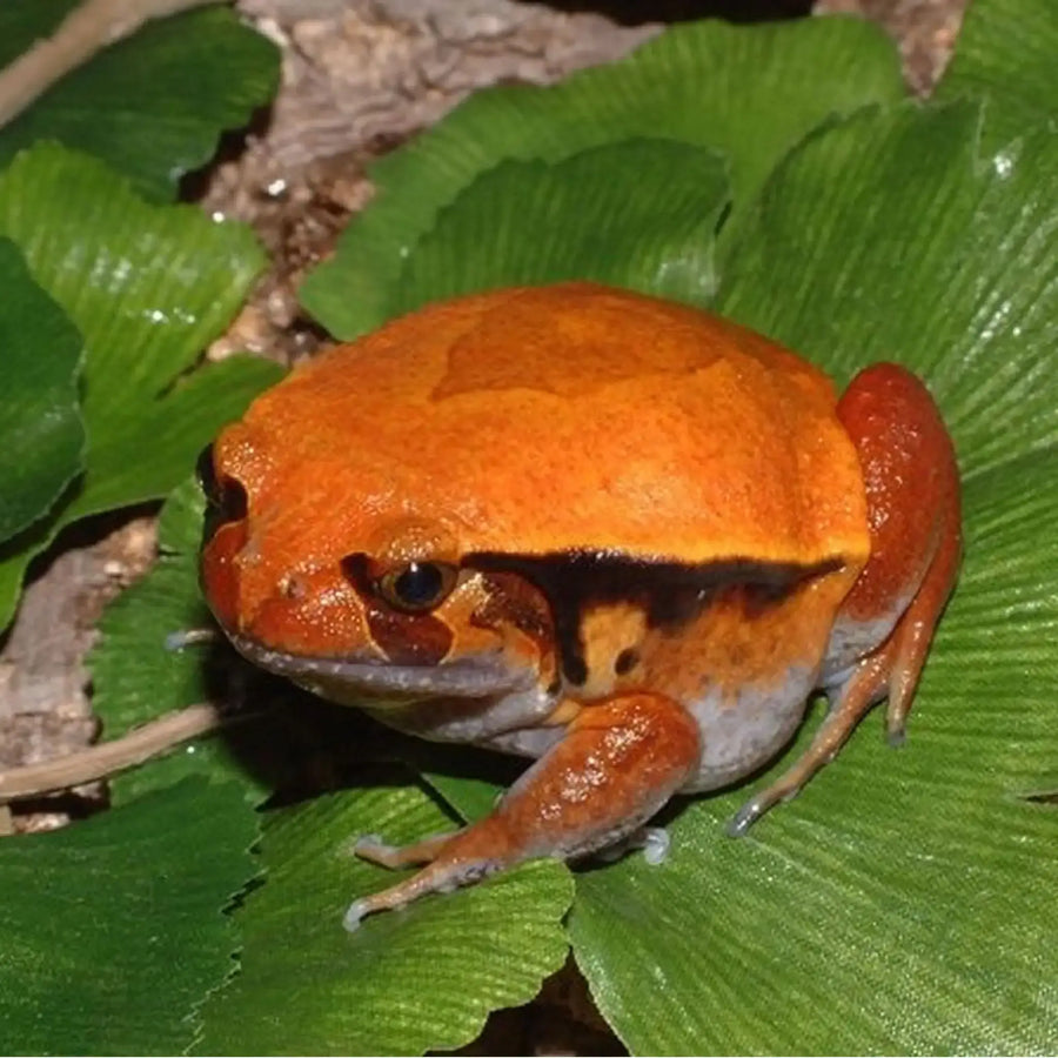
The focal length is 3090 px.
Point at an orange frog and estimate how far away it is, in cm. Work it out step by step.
Position in the image: (584, 554)
Edge pixels: (208, 542), (955, 566)
Span in pixels = sqrt((955 - 208)^2 + (566 - 542)^2) = 747 px
Actual span: about 6.4 cm
Depth = focal length * actual span / span in pixels = 3090 * 6.4 / 747 = 26.5 cm
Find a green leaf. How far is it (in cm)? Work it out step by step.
Position in the image: (611, 108)
Edge pixels: (301, 292), (879, 33)
Span in pixels = sqrt((879 - 301)^2 + (292 - 33)^2) = 633 px
Actual span: about 7.0 cm
Depth = focal length * actual span / span in pixels = 3090 * 7.0 / 633 = 34.2 cm
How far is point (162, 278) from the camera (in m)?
0.328
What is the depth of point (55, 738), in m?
0.330
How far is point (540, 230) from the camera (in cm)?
32.3
